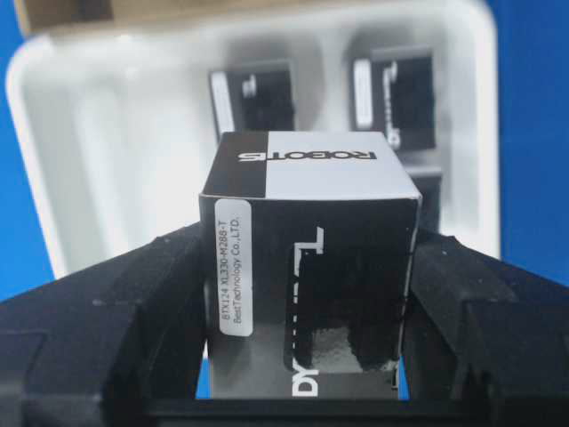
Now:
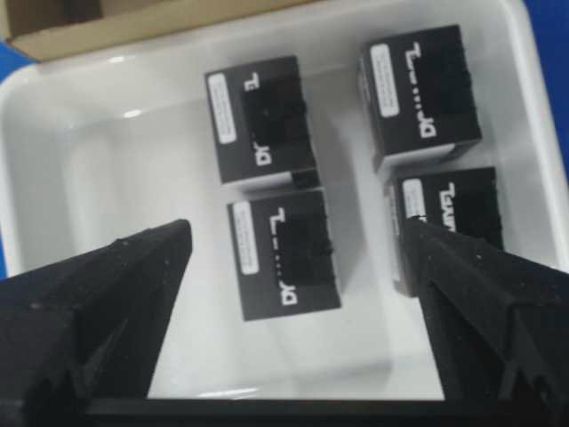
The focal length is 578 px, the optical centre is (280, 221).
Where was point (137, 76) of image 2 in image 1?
[141, 46]
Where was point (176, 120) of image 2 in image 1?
[175, 82]
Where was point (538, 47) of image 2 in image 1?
[502, 44]
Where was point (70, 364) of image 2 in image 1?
on the gripper
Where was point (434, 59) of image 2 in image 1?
[407, 80]
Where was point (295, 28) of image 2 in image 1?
[289, 20]
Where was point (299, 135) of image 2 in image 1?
hidden
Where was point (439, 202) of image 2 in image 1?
hidden
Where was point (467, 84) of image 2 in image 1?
[431, 102]
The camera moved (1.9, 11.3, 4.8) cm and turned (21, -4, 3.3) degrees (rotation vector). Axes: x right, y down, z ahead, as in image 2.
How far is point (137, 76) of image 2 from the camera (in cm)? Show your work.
In image 1: (141, 46)
Lens distortion: small
With the camera's turn undone = (141, 46) rotated by (-21, 4, -3.3) degrees = (185, 271)
Shift in y = 271 - 76 = 195 px
Pixels from centre = 271 - 221 = 50 px
Depth = (focal length × move down - pixels from centre × move ahead) / shift = (578 × 11.3 - 50 × 4.8) / 195 = (6531.4 - 240) / 195 = 6291.4 / 195 = 32.3 cm
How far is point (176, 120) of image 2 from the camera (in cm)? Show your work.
In image 1: (175, 82)
Lens distortion: small
With the camera's turn undone = (175, 82) rotated by (-21, 4, -3.3) degrees = (217, 302)
Shift in y = 302 - 120 = 182 px
Pixels from centre = 302 - 221 = 81 px
Depth = (focal length × move down - pixels from centre × move ahead) / shift = (578 × 11.3 - 81 × 4.8) / 182 = (6531.4 - 388.8) / 182 = 6142.6 / 182 = 33.8 cm
